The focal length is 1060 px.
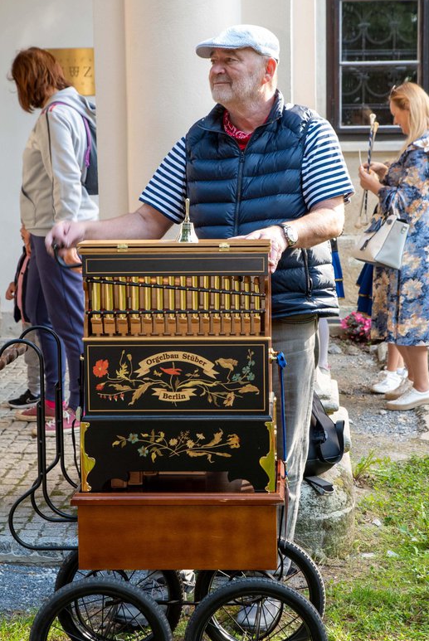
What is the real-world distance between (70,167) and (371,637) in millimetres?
3193

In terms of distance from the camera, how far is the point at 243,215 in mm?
3350

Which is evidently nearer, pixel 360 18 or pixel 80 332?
pixel 80 332

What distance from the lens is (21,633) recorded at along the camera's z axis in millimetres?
3502

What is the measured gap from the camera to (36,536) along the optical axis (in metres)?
4.39

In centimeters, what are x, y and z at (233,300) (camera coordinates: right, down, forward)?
(5, -5, 279)

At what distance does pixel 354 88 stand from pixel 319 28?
63cm

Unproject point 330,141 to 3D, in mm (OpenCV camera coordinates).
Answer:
(362, -559, 3345)

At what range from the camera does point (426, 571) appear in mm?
4060

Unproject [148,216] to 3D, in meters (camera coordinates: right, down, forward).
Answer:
(-0.22, -0.35, 3.59)

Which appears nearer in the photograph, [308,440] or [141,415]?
[141,415]

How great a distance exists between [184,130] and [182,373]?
68.8 inches

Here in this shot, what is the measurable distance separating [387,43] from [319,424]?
21.7 feet

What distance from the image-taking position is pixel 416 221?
273 inches

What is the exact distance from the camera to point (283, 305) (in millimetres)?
3373

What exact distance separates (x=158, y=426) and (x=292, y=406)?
2.55ft

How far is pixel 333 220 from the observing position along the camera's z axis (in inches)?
128

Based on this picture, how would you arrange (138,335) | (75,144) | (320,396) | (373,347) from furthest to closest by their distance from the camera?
(373,347), (75,144), (320,396), (138,335)

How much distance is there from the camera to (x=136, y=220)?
3.57 metres

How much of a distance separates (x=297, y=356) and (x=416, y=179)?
369 cm

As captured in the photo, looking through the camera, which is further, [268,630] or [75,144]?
[75,144]

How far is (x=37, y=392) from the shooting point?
6587 mm

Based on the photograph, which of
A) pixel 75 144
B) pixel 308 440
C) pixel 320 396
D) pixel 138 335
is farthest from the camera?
pixel 75 144
